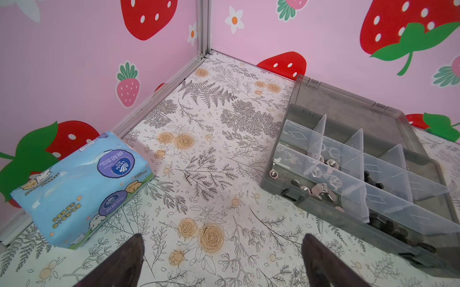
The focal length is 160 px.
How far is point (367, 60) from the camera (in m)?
0.422
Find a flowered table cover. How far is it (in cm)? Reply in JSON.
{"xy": [211, 153], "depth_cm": 33.3}
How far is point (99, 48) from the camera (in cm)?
29.4
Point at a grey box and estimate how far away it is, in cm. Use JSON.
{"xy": [278, 191], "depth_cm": 27.5}
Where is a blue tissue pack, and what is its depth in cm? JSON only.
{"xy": [82, 189], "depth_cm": 20.5}
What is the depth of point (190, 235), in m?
0.250
